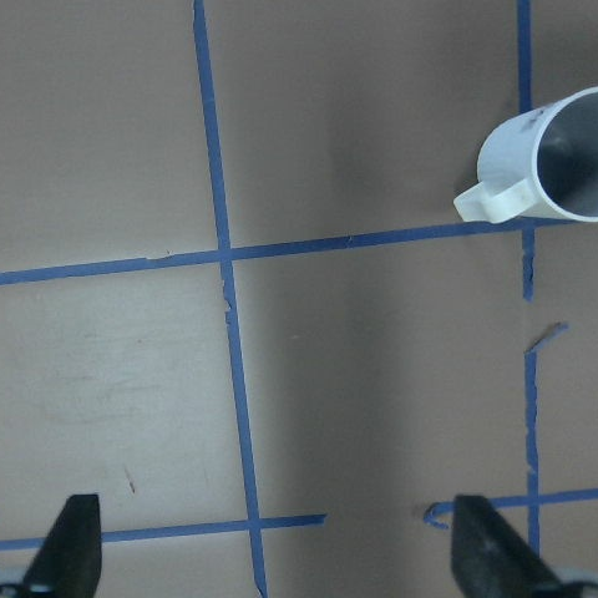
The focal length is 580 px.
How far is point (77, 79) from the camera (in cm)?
44.8
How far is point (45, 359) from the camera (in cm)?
48.9
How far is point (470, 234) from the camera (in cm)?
45.8
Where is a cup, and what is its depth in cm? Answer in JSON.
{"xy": [552, 162], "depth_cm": 44.5}
